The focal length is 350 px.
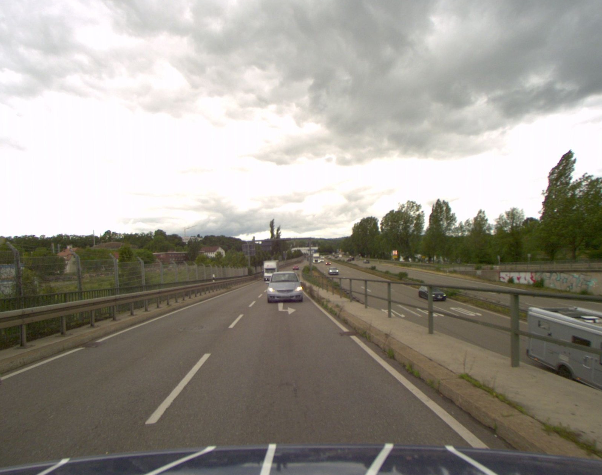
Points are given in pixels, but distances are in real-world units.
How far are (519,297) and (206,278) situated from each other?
34.9 meters

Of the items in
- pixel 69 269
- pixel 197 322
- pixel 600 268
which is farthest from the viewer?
pixel 600 268

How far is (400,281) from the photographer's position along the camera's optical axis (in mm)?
58695

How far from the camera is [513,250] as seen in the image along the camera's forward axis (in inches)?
3026

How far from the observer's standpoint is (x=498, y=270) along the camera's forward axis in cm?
5814

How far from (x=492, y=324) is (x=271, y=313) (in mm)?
21070

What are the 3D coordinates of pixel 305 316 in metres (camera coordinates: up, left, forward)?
(-2.87, -0.10, 12.32)

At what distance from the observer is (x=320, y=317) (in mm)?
11698

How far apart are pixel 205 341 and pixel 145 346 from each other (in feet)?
4.58

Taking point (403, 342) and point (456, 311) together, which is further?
point (456, 311)

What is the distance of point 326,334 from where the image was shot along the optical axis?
876cm

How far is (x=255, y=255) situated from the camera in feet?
217

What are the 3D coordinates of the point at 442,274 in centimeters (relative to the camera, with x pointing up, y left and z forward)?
(-786, -2792, 7191)

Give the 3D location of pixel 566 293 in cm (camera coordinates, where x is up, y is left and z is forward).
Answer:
(-673, -3052, 4255)

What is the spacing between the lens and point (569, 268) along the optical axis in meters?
52.1

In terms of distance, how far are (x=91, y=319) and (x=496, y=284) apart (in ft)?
186

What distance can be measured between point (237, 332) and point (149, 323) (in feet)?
13.6

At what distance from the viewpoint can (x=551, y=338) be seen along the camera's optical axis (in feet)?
55.0

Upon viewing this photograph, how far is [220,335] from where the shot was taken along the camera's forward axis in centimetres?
879

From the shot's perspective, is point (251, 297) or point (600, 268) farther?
point (600, 268)

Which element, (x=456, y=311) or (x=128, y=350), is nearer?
(x=128, y=350)

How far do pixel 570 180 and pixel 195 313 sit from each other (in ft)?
239

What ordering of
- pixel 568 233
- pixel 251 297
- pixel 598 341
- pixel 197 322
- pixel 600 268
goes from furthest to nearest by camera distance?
pixel 568 233, pixel 600 268, pixel 251 297, pixel 598 341, pixel 197 322
